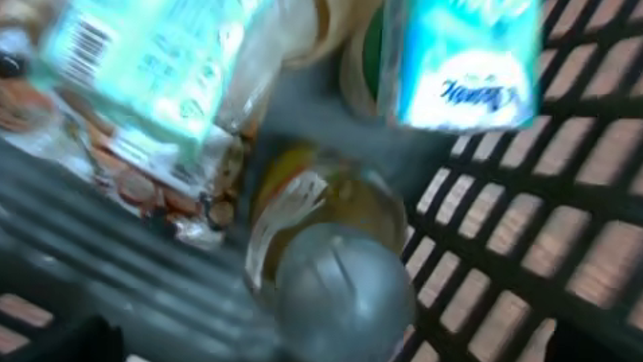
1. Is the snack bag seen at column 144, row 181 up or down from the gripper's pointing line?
Go down.
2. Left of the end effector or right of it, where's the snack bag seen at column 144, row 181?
Easy: left.
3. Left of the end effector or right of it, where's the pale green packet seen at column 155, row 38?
Easy: left.
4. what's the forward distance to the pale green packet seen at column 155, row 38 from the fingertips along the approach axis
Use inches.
Approximately 6.0 inches.
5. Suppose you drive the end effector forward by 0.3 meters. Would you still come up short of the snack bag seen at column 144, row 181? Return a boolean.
false
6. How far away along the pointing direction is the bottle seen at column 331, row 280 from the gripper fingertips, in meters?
About 0.013 meters along the axis.
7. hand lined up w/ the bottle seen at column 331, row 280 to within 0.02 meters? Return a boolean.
true
